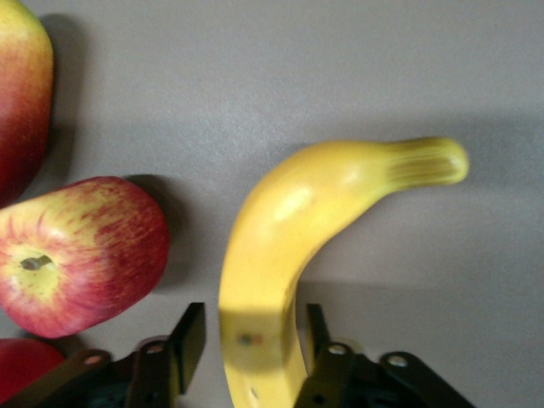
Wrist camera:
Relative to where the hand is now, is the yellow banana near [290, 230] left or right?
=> Right
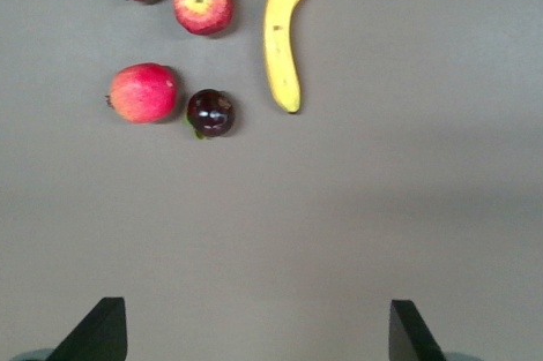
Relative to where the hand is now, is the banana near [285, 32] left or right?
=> Right
